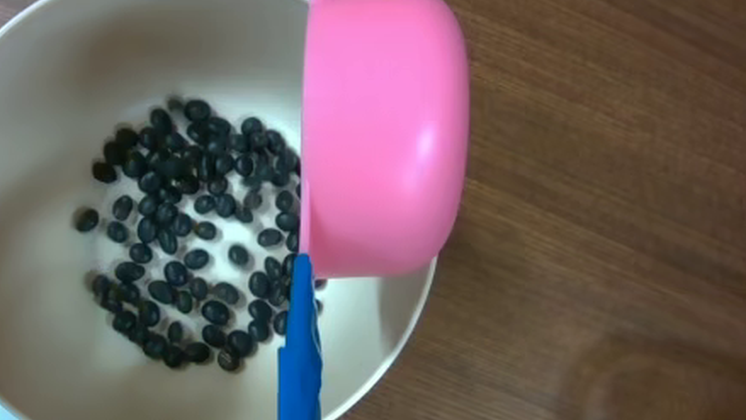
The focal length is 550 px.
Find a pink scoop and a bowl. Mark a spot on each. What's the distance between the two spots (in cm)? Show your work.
Pink scoop: at (384, 130), depth ≈ 10.7 cm
Bowl: at (150, 33), depth ≈ 20.9 cm
Offset across the image ≈ 9.6 cm
Depth offset = 20.9 − 10.7 = 10.2 cm
Distance = √(offset across the image² + depth offset²) = √(9.6² + 10.2²) = 14.0 cm
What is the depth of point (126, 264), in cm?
23.2
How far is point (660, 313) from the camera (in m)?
0.30
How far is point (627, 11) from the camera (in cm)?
32.0
